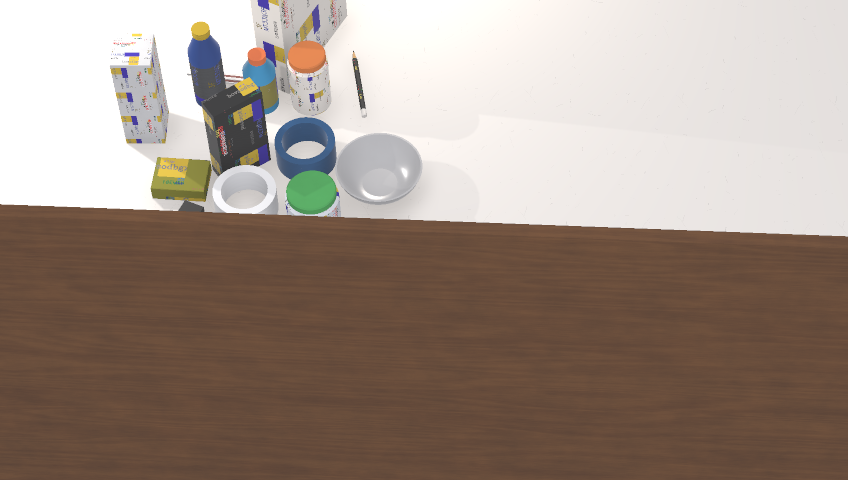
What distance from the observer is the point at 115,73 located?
3.413 m

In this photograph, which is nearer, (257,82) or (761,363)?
(761,363)

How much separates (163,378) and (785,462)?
962mm

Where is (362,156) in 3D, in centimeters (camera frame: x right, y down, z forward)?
(-10.2, -13.8, 351.0)

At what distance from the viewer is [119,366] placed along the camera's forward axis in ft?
10.428

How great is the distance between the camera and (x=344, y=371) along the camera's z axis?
3149 millimetres

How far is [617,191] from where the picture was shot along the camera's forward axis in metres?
3.476

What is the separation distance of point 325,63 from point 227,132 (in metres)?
0.218

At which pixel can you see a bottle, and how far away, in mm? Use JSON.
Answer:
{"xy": [262, 77], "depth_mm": 3518}

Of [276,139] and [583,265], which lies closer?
[583,265]

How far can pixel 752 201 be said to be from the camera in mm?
3457

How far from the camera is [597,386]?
10.290ft

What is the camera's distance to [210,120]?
11.109ft

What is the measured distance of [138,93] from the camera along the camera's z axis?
11.328 feet

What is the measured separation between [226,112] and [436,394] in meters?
0.578

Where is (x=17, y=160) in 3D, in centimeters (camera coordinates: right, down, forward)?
(-67.8, -13.3, 354.5)

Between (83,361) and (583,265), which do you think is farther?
(83,361)

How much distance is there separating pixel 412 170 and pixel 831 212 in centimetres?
68.3
